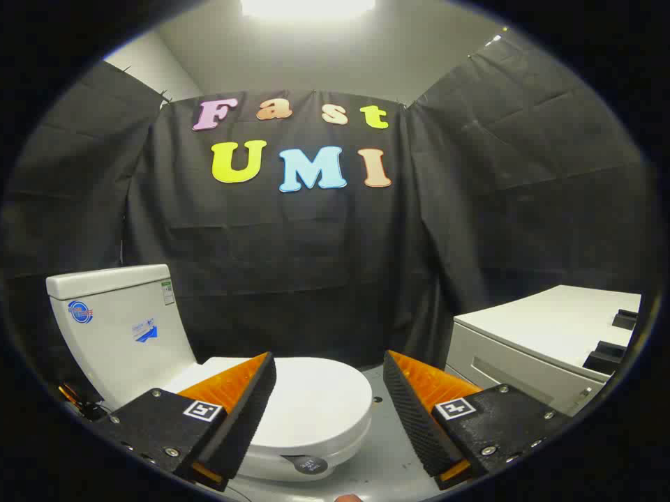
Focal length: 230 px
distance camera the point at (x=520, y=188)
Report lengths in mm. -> about 681 mm
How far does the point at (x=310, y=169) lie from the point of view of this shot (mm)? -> about 1250 mm
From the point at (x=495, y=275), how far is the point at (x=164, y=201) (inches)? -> about 64.8 in
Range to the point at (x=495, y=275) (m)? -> about 0.771 m
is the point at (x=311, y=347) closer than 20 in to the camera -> no
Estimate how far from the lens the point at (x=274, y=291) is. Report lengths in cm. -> about 109.1 cm
